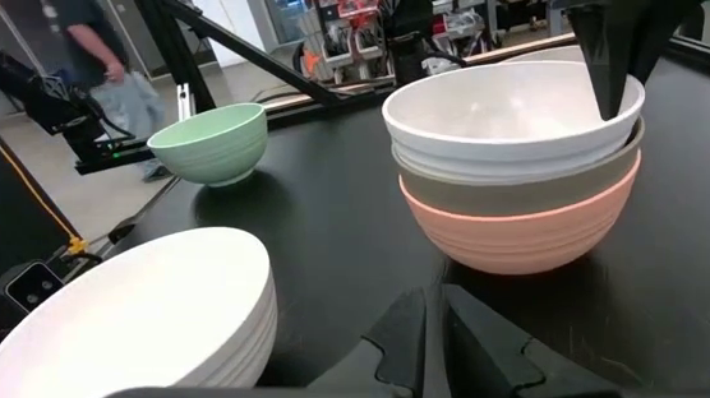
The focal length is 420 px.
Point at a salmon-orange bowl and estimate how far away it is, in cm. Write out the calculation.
Location: (515, 244)
Opposite edges: (421, 229), (621, 210)
Apparent size = √((621 - 421)² + (229 - 210)²) = 201 px
Physical size ≈ 11.6 cm
Distance = focal length × physical size / apparent size = 420 × 11.6 / 201 = 24.2 cm
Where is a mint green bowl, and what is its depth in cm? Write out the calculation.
Location: (208, 147)
Opposite edges: (163, 164), (267, 132)
Apparent size = √((267 - 163)² + (164 - 132)²) = 109 px
Physical size ≈ 12.8 cm
Distance = focal length × physical size / apparent size = 420 × 12.8 / 109 = 49.3 cm
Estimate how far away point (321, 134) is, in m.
0.632
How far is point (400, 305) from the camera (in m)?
0.091
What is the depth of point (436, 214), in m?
0.241
